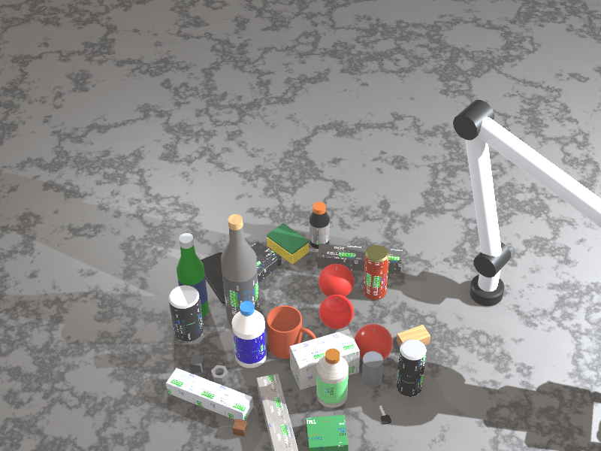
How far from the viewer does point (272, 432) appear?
1980 mm

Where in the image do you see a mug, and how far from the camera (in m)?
[285, 323], 2.184 m

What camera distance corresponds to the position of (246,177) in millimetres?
2572

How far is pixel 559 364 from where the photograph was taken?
2133mm

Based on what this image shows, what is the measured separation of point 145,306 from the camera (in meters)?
2.267

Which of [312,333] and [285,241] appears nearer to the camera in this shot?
[312,333]

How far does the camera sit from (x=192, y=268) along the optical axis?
2133 millimetres

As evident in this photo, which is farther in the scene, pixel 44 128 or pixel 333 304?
pixel 44 128

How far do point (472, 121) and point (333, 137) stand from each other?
0.771 m

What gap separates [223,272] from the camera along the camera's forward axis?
83.45 inches

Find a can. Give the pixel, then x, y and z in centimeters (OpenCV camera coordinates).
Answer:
(411, 367), at (22.4, 28.7, 200.4)

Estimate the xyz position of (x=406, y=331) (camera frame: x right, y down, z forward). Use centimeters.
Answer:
(23.3, 23.3, 217.1)

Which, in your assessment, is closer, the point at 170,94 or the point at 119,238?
the point at 119,238

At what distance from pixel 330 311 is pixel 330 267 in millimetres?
123

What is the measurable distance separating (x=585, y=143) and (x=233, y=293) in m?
1.098

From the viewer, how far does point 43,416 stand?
2060mm

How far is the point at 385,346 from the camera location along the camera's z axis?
2098 mm

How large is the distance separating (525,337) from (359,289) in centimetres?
38.8

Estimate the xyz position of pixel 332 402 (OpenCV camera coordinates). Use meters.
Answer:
(0.066, 0.365, 2.050)
